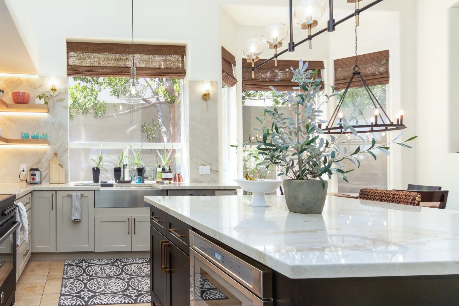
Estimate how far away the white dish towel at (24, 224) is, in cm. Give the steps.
Edges: (18, 202), (19, 245)
Real size ≈ 34.5 cm
Size in the image = √((19 - 18)² + (245 - 202)²) = 43 px
Focal length ≈ 430 px
Depth = focal length · real size / size in the image = 430 · 34.5 / 43 = 345.0 cm
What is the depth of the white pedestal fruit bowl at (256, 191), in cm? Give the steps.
Edges: (234, 180), (282, 181)
Real size ≈ 25.8 cm
Size in the image = √((282 - 234)² + (181 - 180)²) = 48 px
Depth = focal length · real size / size in the image = 430 · 25.8 / 48 = 231.1 cm
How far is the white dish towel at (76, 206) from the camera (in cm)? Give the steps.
Edges: (76, 192), (76, 221)
Real size ≈ 32.6 cm
Size in the image = 221 - 192 = 29 px
Depth = focal length · real size / size in the image = 430 · 32.6 / 29 = 483.4 cm
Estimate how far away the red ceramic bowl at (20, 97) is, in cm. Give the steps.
Edges: (12, 97), (29, 97)
Real size ≈ 21.5 cm
Size in the image = 29 - 12 = 17 px
Depth = focal length · real size / size in the image = 430 · 21.5 / 17 = 543.8 cm
